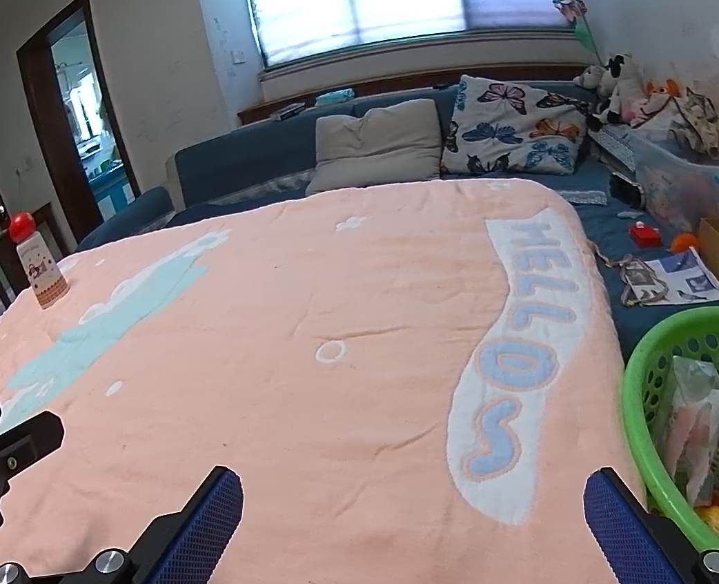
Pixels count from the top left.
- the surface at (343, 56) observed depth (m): 2.43
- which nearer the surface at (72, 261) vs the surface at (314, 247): surface at (314, 247)
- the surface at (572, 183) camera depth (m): 1.40
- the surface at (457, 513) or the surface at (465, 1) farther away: surface at (465, 1)
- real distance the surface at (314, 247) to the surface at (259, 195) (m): 1.79
